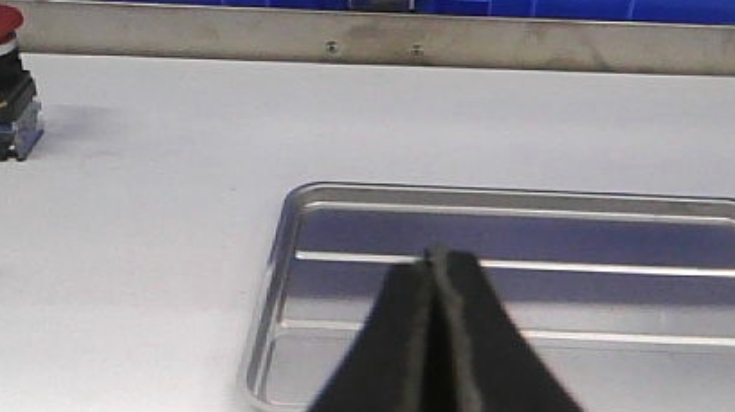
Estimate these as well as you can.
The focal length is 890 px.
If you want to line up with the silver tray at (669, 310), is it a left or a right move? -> right
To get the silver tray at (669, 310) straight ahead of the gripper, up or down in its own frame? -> down
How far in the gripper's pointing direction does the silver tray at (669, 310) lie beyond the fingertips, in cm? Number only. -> 22.8
